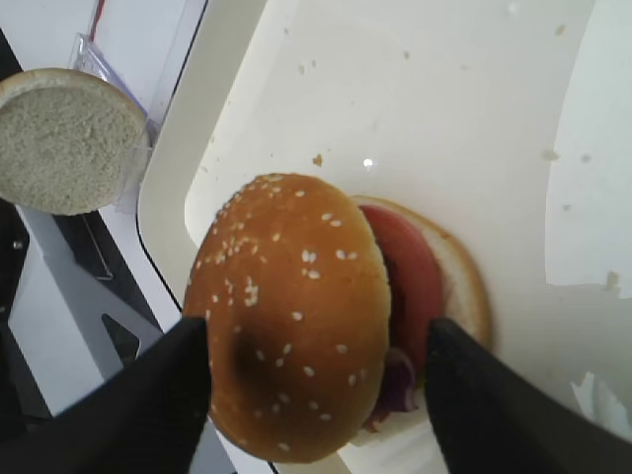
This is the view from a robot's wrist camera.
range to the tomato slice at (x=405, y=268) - 15.0 cm
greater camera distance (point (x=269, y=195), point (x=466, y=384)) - point (x=269, y=195)
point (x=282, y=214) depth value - 13.2 cm
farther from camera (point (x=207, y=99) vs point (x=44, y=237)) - point (x=44, y=237)
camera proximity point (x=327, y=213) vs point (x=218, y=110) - point (x=327, y=213)
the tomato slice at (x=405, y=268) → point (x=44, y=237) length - 34.3 cm
